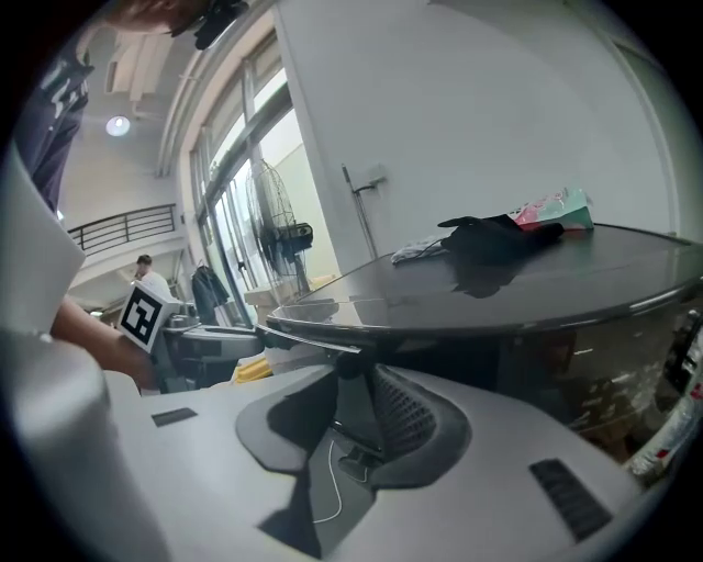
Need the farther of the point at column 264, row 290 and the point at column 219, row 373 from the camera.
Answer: the point at column 264, row 290
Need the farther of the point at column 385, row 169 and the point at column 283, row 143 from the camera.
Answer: the point at column 283, row 143
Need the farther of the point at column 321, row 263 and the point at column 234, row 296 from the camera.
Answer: the point at column 234, row 296
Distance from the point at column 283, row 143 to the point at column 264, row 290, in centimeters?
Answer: Just about 158 centimeters.
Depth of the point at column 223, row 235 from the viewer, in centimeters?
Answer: Roughly 253 centimeters.
